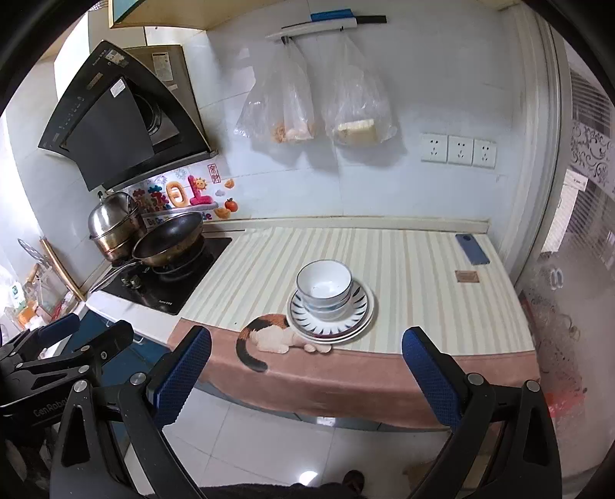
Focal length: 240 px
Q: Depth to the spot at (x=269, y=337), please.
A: About 54.5 centimeters.
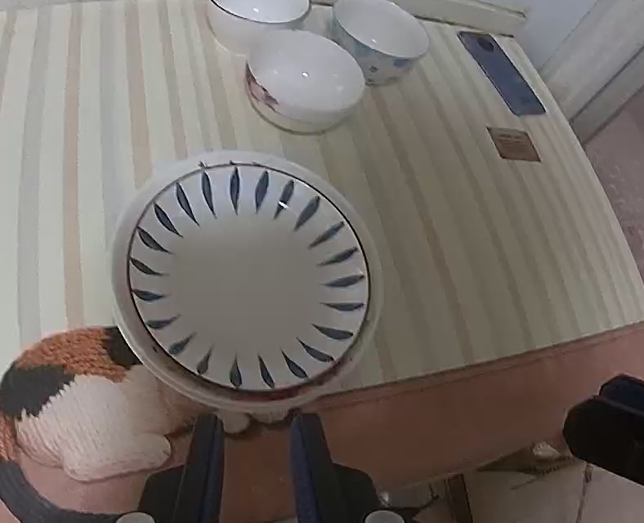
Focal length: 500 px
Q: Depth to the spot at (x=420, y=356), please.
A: About 41.0 centimeters.
